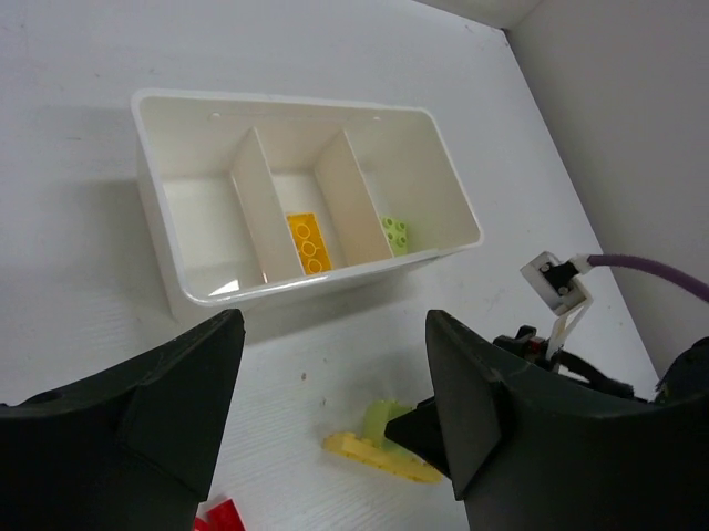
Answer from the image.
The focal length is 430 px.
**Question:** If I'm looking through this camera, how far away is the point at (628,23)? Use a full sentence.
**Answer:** The depth at the point at (628,23) is 66.4 cm.

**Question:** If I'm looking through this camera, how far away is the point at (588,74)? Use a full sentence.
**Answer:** The depth at the point at (588,74) is 71.8 cm.

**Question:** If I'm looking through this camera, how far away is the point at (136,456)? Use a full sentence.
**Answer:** The depth at the point at (136,456) is 7.6 cm.

